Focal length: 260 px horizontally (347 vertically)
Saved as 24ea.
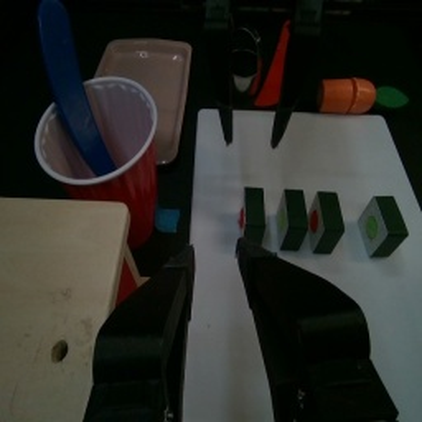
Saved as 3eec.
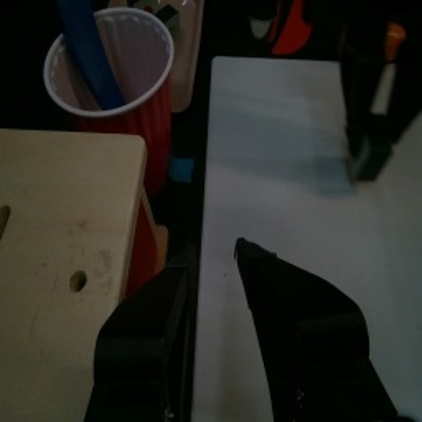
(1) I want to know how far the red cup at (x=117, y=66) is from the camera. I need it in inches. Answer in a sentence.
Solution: The range from the camera to the red cup at (x=117, y=66) is 8.9 in.
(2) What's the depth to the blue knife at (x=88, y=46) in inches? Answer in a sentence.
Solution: Along the camera's viewing axis, the blue knife at (x=88, y=46) is 7.6 in out.
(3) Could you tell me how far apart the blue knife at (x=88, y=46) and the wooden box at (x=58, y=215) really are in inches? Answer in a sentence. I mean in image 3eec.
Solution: The distance of the blue knife at (x=88, y=46) from the wooden box at (x=58, y=215) is about 4.5 in.
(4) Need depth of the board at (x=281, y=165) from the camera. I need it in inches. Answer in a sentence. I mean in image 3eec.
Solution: The distance between the lens and the board at (x=281, y=165) is 10.3 in.
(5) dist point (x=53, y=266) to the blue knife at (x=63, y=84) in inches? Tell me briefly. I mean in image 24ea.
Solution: Straight-line distance, point (x=53, y=266) to the blue knife at (x=63, y=84): 4.5 in.
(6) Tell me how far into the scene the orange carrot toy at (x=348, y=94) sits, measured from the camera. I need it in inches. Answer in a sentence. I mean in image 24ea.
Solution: The camera is separated from the orange carrot toy at (x=348, y=94) by 12.7 in.
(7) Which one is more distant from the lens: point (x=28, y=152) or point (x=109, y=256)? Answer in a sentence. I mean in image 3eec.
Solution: Of point (x=28, y=152) and point (x=109, y=256), the one with the larger depth is point (x=28, y=152).
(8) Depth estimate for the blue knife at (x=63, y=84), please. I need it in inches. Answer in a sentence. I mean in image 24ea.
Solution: The blue knife at (x=63, y=84) appears at a camera distance of 7.8 in.
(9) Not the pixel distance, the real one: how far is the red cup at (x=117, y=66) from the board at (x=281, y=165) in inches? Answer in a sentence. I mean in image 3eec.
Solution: The board at (x=281, y=165) lies at a distance from the red cup at (x=117, y=66) of about 6.7 in.
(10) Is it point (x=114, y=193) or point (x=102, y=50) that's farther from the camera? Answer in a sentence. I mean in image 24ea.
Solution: Between point (x=114, y=193) and point (x=102, y=50), the object deeper in the scene is point (x=102, y=50).
